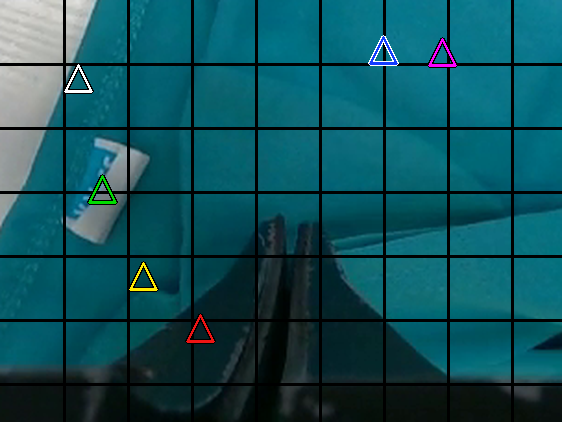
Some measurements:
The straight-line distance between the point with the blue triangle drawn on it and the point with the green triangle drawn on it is 3 inches.
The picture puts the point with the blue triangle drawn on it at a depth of 8 inches.
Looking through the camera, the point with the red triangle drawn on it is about 4 inches away.
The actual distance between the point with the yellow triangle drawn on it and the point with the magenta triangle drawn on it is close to 4 inches.
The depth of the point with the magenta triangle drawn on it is 8 inches.
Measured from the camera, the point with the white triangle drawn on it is 7 inches away.
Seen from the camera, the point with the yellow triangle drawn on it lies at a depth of 8 inches.
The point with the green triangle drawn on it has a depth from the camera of 7 inches.
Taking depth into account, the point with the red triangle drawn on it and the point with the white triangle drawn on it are 4 inches apart.
